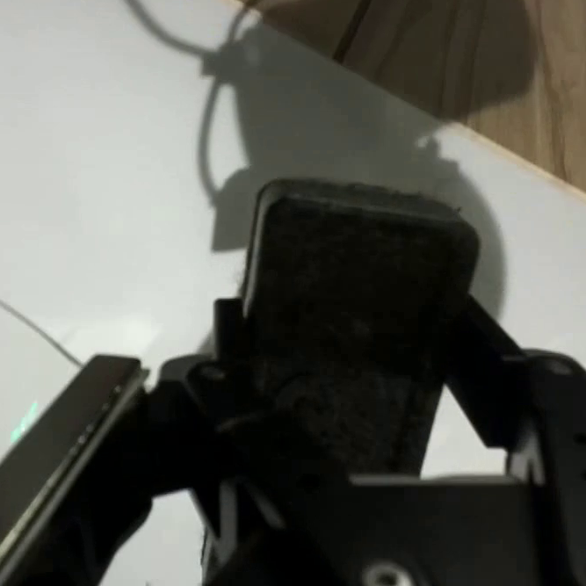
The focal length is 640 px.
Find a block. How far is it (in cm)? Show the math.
Position in the image: (363, 271)
Opposite edges: (241, 296), (440, 347)
Span in the image = sqrt((440 - 241)^2 + (347 - 296)^2) = 205 px
Actual span ≈ 4.8 cm
Depth = focal length * actual span / span in the image = 640 * 4.8 / 205 = 15.0 cm
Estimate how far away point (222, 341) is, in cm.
13.7
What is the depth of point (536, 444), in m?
0.10
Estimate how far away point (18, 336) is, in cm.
32.7
